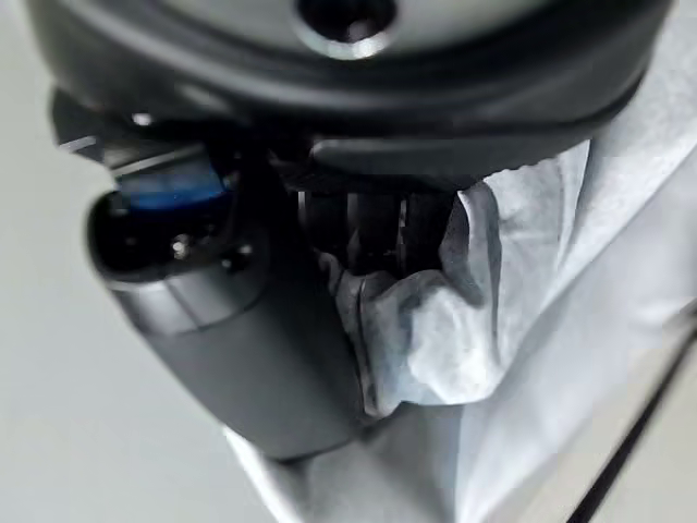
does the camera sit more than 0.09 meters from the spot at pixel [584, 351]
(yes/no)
yes
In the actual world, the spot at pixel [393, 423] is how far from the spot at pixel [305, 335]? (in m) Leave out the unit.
0.065
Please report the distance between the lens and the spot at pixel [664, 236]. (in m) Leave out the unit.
0.166
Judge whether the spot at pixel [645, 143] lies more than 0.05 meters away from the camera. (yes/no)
yes
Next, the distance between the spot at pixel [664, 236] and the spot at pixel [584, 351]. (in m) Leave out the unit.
0.072
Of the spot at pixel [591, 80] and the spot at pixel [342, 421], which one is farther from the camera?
spot at pixel [342, 421]
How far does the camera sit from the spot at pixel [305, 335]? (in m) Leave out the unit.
0.080
